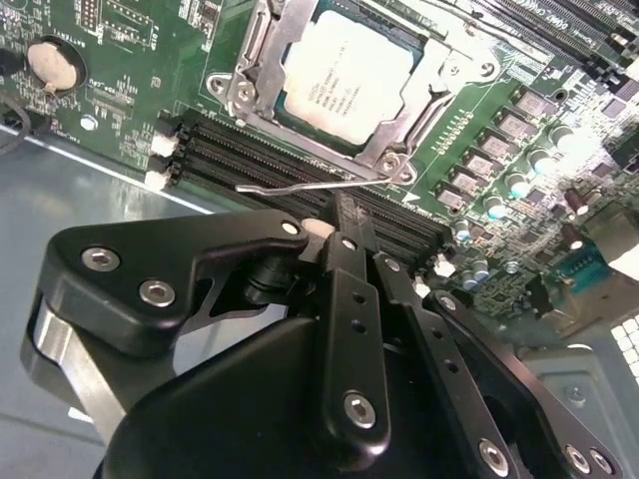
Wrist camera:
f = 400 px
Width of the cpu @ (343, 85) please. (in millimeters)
Around 49 mm, I'd say.

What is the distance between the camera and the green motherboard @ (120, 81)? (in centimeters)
I'd estimate 17.5 cm.

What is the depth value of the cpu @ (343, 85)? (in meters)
That's 0.157 m.

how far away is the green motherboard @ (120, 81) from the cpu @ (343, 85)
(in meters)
~0.101 m

